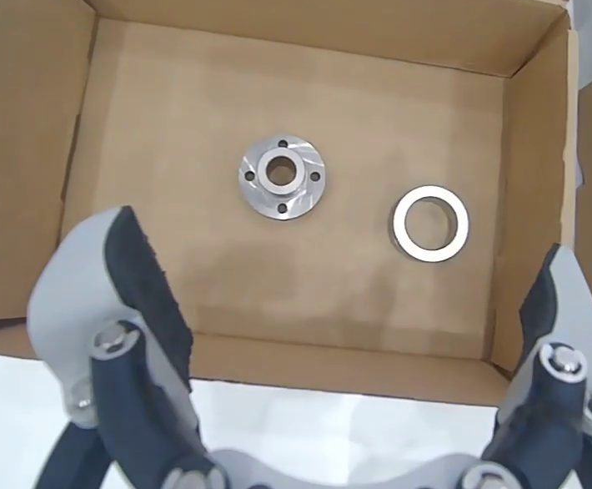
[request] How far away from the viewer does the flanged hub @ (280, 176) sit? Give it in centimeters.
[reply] 26.6 cm.
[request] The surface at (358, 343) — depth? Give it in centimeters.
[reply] 26.3 cm.
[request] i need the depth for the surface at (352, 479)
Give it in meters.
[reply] 0.259 m.
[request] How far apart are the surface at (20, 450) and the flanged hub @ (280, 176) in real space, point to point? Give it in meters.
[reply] 0.242 m.
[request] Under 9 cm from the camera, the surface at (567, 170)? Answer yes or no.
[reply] No.
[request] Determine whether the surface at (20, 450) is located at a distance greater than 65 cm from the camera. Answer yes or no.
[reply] No.
